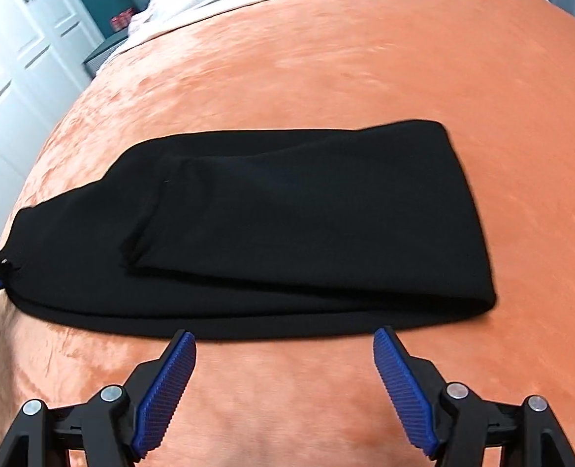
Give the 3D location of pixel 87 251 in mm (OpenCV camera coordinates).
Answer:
(-216, 17, 276)

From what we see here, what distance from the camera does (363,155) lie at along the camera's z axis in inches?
9.98

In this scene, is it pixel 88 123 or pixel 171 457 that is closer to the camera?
pixel 171 457

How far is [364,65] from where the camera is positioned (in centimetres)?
36.7

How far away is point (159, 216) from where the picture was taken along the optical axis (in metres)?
0.27

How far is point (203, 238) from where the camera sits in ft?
0.81

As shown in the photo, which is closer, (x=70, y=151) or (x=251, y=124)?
(x=251, y=124)

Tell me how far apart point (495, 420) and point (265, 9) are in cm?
92.2

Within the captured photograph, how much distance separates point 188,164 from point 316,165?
5.57 inches

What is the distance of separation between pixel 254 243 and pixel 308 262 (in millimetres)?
47

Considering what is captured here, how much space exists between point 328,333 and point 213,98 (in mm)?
380

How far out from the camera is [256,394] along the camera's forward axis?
0.584 ft

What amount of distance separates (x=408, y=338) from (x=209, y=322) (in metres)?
0.14

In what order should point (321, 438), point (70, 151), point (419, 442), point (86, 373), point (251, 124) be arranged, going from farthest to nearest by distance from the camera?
point (70, 151) > point (251, 124) > point (86, 373) > point (321, 438) > point (419, 442)

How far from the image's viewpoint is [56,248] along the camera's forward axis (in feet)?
0.95

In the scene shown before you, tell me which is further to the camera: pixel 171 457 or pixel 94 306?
pixel 94 306

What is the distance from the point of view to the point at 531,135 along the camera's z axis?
235mm

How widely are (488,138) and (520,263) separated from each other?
0.14m

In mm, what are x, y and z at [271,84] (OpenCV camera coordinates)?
(-21, -211, 392)

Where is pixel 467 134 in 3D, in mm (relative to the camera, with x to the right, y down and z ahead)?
(183, -104, 257)

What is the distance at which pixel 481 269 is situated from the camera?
178mm

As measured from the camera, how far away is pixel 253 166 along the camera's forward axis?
27.8 cm

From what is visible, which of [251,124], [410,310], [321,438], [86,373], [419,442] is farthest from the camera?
[251,124]
